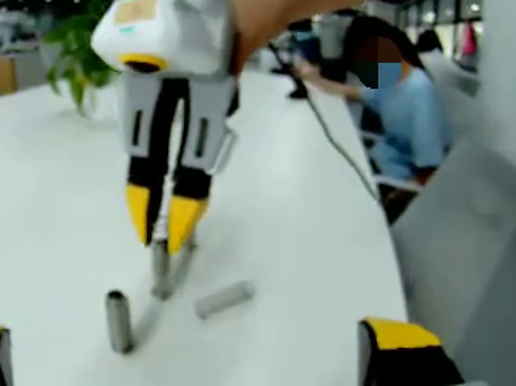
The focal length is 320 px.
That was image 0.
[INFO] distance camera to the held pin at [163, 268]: 24.6 cm
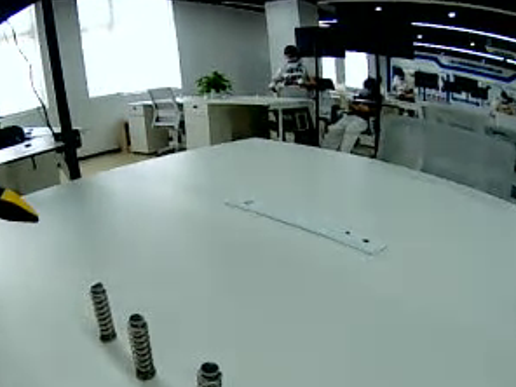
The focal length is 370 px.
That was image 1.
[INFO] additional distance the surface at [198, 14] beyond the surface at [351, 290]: 524.2 cm
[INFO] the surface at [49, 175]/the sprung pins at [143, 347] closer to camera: the sprung pins at [143, 347]
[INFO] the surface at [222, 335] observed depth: 31.6 cm
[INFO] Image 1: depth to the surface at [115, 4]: 463.1 cm
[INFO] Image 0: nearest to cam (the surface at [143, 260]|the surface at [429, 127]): the surface at [143, 260]
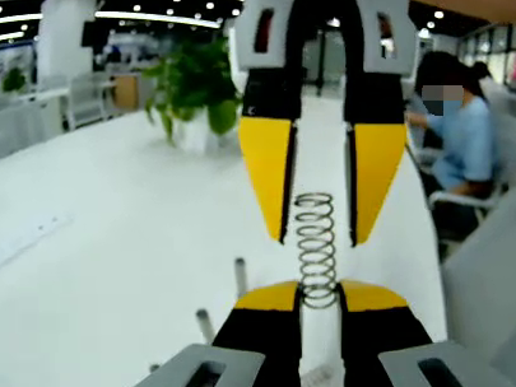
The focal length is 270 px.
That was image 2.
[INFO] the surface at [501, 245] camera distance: 21.6 cm
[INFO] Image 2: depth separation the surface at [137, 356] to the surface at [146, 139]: 58.0 cm
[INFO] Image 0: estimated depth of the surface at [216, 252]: 32.9 cm
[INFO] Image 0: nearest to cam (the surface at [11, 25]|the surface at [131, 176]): the surface at [131, 176]
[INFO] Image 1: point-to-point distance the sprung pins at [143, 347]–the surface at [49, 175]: 280.3 cm
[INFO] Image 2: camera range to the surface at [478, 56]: 350.1 cm
